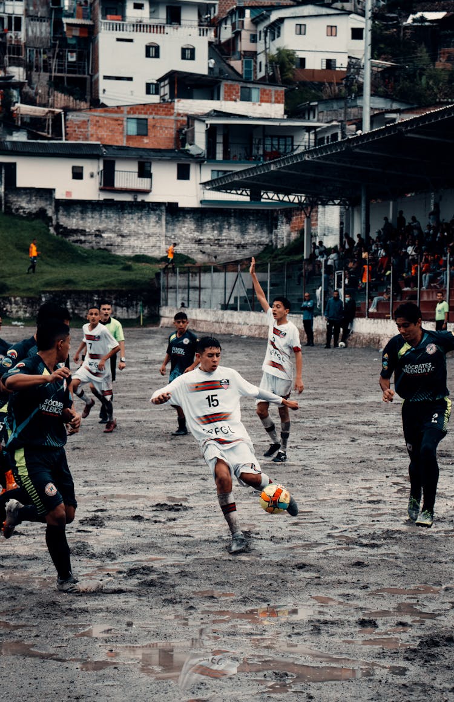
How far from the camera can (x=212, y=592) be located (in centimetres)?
665

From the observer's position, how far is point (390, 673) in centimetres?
511

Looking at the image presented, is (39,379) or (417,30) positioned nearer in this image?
(39,379)

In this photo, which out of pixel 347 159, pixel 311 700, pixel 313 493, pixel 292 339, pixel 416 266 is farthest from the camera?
pixel 347 159

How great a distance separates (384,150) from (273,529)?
95.3 ft

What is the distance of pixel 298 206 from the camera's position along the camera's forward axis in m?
59.2

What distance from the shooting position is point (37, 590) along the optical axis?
22.0 ft

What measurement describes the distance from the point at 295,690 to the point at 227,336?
120 ft

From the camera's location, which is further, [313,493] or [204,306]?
[204,306]

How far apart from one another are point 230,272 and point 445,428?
117 ft

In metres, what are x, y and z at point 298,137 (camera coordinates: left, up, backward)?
(-5.18, 15.44, -69.81)

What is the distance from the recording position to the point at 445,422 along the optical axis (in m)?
8.54

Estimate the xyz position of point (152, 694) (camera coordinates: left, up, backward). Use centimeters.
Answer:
(37, -172, -485)

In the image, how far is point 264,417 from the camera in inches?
491

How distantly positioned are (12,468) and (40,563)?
1115 millimetres

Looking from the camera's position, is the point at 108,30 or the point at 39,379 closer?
the point at 39,379

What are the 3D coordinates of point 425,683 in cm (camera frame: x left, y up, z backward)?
(-102, -171, -497)

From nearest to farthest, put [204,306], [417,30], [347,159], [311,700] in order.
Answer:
[311,700]
[347,159]
[204,306]
[417,30]

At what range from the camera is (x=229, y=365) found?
27172 millimetres

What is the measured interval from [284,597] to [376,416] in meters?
10.0

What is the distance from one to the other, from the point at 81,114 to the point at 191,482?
62162 mm

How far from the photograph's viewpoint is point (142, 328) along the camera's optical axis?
159 ft

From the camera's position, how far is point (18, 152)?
62.3 m
